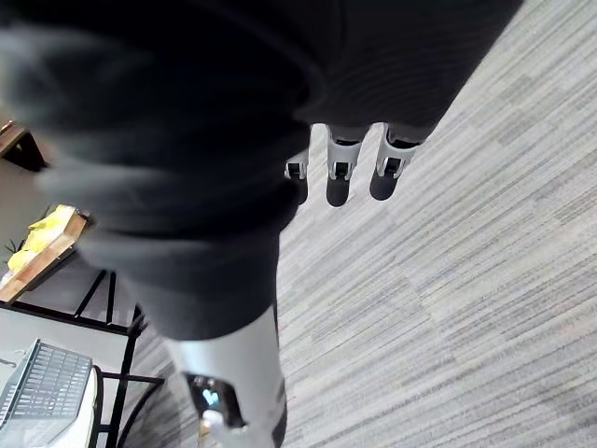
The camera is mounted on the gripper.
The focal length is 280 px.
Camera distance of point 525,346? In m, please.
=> Roughly 0.602 m
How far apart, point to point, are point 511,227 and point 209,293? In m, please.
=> Roughly 0.847 m
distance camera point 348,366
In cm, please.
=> Roughly 88.0 cm
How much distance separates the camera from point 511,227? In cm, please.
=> Roughly 69.7 cm
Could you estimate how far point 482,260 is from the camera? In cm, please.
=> Roughly 71.6 cm
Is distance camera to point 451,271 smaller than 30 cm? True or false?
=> False
